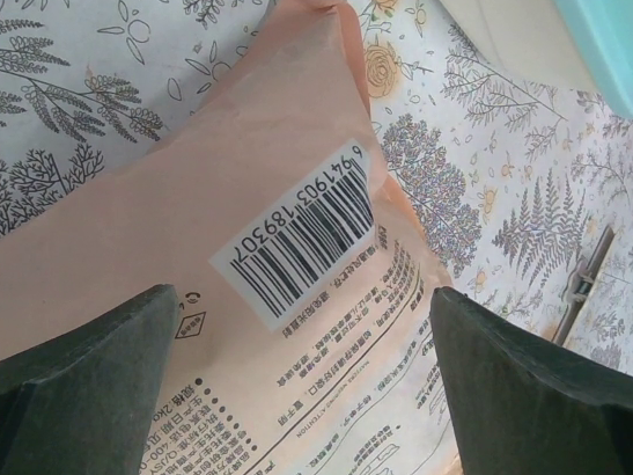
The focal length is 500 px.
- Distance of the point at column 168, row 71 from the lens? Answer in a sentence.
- The camera sees the point at column 168, row 71 at a depth of 19.1 cm.
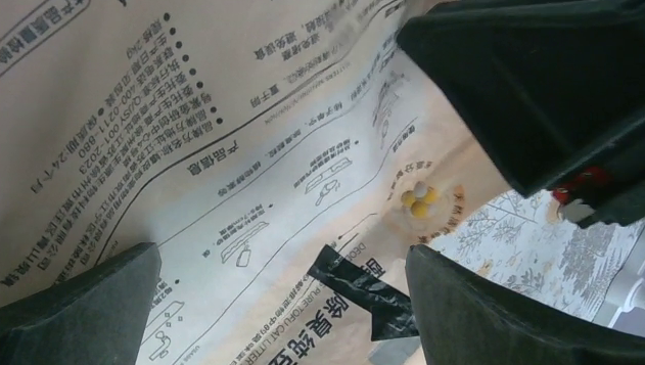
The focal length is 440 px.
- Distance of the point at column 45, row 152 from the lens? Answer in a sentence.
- The camera sees the point at column 45, row 152 at a depth of 10.9 cm.
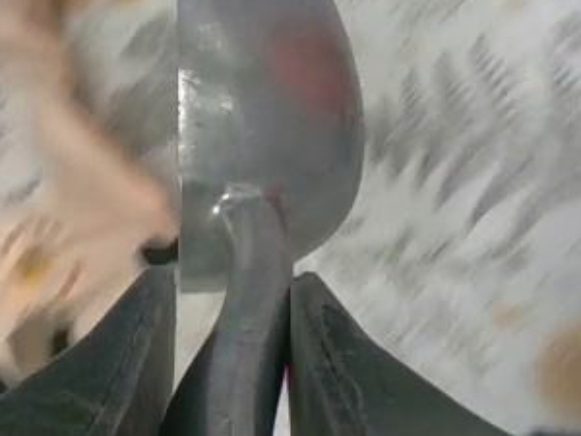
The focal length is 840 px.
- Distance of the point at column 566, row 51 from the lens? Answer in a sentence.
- The camera sees the point at column 566, row 51 at a depth of 41.8 cm.
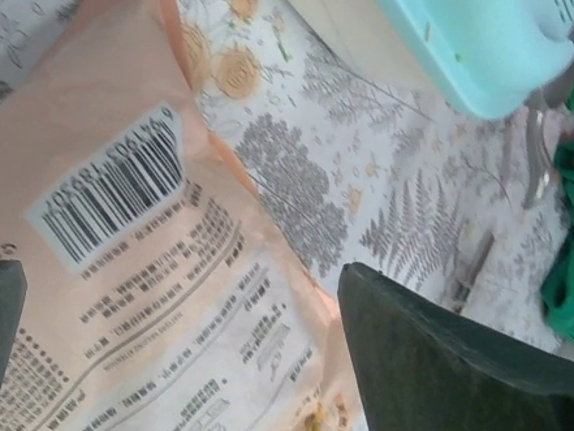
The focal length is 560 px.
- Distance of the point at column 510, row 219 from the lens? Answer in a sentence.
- The camera sees the point at column 510, row 219 at a depth of 61.6 cm.
